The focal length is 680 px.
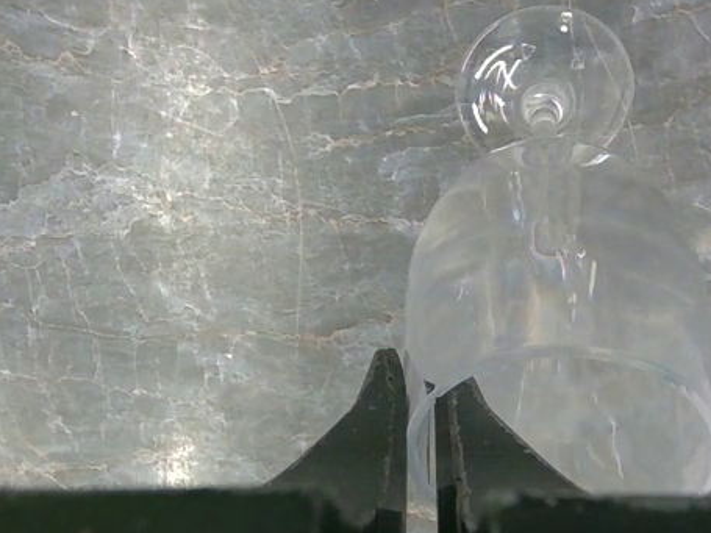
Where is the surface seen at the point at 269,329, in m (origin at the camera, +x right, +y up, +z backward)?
(-0.040, -0.030, -0.332)

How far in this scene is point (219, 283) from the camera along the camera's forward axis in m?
0.33

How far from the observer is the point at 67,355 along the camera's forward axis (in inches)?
13.97

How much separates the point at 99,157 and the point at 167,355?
10.1 centimetres

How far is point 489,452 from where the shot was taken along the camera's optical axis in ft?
0.28

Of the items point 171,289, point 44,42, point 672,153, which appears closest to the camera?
point 672,153

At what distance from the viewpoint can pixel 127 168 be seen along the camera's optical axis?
0.31 m

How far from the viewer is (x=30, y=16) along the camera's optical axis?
291 millimetres

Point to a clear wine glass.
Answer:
(563, 332)

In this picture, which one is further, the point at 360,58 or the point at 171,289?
the point at 171,289

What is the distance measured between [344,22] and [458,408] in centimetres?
20.6

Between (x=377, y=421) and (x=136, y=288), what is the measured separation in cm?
25.7

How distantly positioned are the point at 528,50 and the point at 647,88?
0.167 feet

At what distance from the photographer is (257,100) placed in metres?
0.29

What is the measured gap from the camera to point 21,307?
0.35 metres

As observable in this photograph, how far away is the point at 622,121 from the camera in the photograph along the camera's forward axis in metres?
0.27

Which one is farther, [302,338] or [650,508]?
[302,338]

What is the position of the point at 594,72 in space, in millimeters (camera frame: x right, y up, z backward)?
(97, 78, -264)
